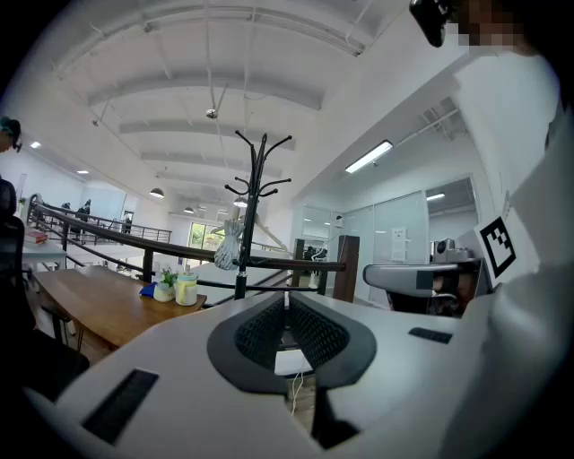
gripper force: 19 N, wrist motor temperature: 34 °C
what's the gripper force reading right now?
19 N
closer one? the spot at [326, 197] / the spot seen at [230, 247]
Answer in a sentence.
The spot seen at [230, 247] is the nearer one.
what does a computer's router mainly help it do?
connect to a network or the internet
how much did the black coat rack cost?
i can't tell what it cost from a photo.
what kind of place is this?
an indoor office with white walls
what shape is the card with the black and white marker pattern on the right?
it looks square, tilted at an angle.
